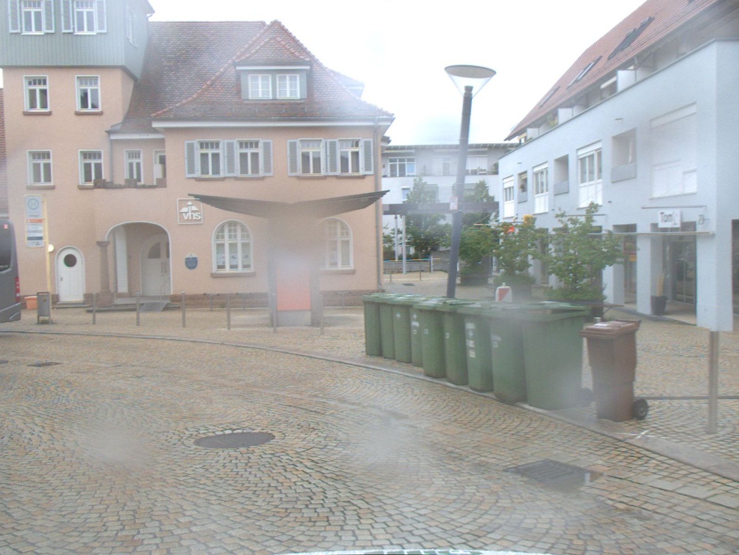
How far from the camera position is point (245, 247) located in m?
30.4

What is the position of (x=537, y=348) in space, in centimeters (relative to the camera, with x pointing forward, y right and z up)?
(810, 183, -74)

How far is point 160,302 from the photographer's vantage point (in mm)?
30928

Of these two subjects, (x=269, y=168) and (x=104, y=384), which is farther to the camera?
(x=269, y=168)

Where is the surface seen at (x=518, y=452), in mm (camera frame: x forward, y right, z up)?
(6719, 1351, -1500)

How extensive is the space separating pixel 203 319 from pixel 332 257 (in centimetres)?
735

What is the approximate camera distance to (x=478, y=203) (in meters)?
72.9

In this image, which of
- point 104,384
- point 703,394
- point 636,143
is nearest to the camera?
point 703,394

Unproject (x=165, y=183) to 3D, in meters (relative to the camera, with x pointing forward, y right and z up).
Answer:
(29.58, -8.06, 3.53)

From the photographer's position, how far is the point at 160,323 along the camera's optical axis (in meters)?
23.1

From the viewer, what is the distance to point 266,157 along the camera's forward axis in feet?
97.7

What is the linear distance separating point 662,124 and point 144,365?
17.5 m

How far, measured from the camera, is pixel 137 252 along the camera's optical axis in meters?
32.6

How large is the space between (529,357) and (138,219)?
24055 millimetres

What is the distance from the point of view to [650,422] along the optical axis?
285 inches

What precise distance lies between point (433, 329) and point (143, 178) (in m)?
24.8

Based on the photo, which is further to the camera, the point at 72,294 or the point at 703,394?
the point at 72,294

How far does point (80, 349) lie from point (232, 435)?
36.3ft

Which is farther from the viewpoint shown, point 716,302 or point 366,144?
point 366,144

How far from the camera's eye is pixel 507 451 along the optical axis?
6829mm

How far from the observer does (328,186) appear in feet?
98.6

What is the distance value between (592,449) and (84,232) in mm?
29575

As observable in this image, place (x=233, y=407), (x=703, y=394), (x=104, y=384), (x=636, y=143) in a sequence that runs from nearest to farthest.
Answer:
1. (x=703, y=394)
2. (x=233, y=407)
3. (x=104, y=384)
4. (x=636, y=143)
